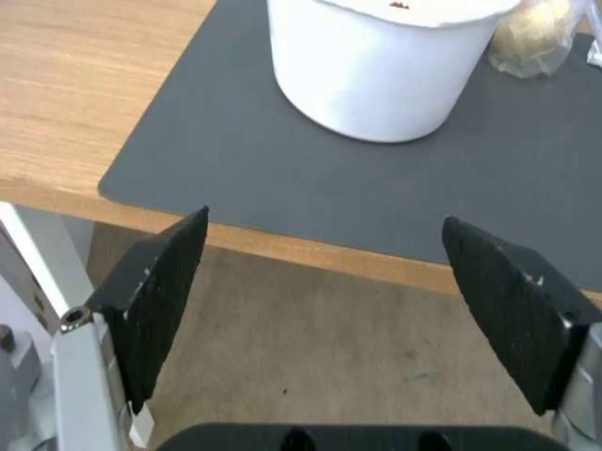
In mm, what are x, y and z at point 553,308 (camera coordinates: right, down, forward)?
(65, 15, 77)

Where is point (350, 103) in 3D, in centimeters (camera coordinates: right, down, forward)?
(4.1, -7.6, 24.7)

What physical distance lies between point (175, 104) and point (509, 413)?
1.097 m

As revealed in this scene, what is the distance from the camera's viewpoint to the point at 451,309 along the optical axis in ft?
3.570

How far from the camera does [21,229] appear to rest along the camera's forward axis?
0.301 meters

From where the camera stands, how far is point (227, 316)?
100.7 centimetres

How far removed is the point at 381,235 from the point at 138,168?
0.184 meters

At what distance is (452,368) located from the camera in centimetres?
97.1

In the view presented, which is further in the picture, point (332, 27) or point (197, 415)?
point (197, 415)

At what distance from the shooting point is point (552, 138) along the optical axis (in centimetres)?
30.0

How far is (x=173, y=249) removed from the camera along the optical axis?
0.101 m

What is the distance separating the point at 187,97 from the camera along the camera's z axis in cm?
28.6

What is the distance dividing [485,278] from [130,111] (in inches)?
11.19

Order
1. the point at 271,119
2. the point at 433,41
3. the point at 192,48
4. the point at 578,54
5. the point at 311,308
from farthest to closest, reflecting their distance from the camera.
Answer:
the point at 311,308, the point at 578,54, the point at 192,48, the point at 271,119, the point at 433,41

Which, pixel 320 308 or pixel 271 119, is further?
pixel 320 308

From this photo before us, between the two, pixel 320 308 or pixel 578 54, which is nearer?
pixel 578 54

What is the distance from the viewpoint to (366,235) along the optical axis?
21.7 centimetres

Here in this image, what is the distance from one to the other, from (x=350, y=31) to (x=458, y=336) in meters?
1.037

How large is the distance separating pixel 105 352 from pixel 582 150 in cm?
39.7

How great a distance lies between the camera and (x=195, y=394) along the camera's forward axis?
34.15 inches

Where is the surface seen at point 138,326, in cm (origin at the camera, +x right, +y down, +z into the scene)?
(-4.3, 2.0, 8.2)

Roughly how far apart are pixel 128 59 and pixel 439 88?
301 mm

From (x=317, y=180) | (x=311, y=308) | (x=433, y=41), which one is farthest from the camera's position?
(x=311, y=308)
